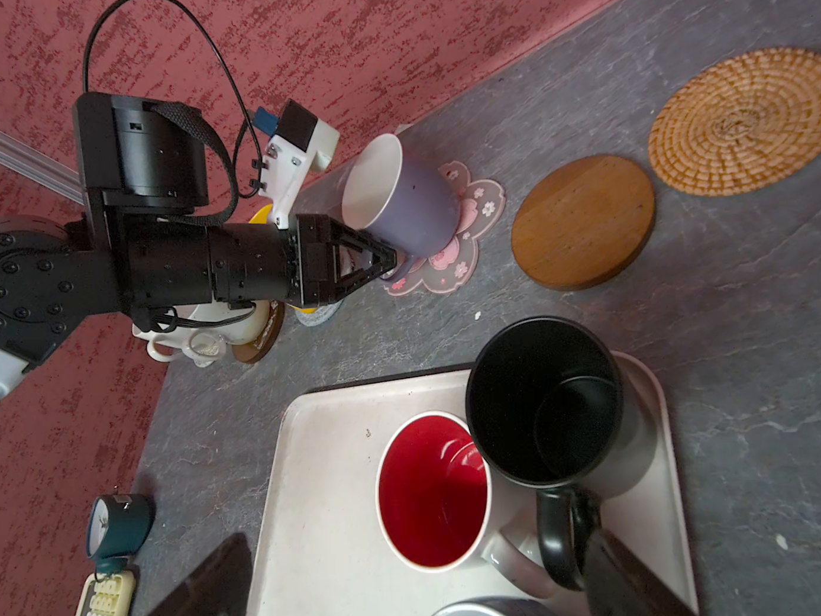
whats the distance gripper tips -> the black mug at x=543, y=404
0.212 metres
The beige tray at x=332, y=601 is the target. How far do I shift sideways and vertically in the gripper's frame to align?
left 0.072 metres, then down 0.266 metres
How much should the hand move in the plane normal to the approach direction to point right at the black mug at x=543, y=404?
right 0.092 metres, then down 0.082 metres
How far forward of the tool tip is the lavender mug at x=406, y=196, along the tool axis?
0.289 metres
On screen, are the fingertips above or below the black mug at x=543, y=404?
below
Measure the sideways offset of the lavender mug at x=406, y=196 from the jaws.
left 0.008 metres
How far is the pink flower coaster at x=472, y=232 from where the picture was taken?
0.397 metres
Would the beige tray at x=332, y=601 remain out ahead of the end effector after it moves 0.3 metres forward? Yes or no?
no
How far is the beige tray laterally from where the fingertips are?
left 0.072 metres
